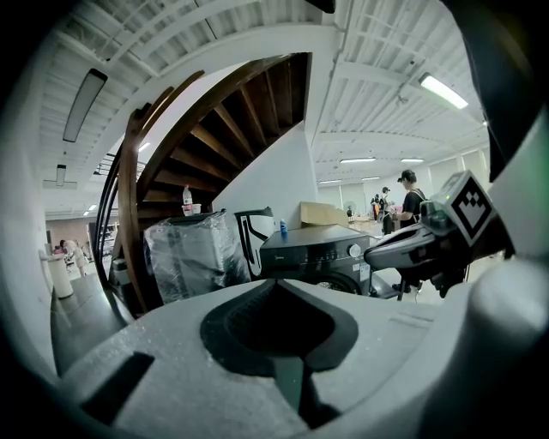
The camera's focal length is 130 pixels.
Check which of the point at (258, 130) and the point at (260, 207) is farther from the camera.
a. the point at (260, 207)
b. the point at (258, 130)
a. the point at (260, 207)
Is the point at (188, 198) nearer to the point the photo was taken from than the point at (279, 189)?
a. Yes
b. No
a. Yes
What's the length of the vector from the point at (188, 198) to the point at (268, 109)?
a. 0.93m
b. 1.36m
b. 1.36m
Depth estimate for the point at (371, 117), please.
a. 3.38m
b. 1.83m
b. 1.83m
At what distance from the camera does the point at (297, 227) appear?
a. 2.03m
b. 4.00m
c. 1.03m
a. 2.03m
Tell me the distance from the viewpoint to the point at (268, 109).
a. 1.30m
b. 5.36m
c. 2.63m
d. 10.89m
a. 1.30m
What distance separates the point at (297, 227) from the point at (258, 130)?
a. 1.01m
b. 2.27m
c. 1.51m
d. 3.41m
c. 1.51m
